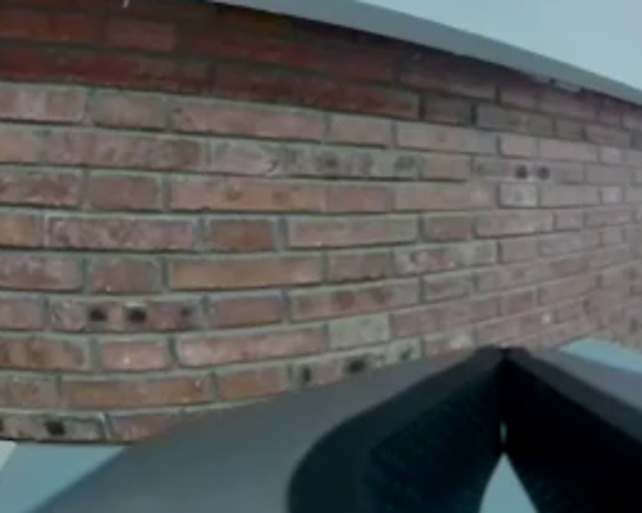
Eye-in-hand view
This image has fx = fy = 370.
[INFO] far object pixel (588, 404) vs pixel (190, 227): pixel (190, 227)
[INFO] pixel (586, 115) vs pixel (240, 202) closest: pixel (240, 202)
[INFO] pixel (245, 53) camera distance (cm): 57.2
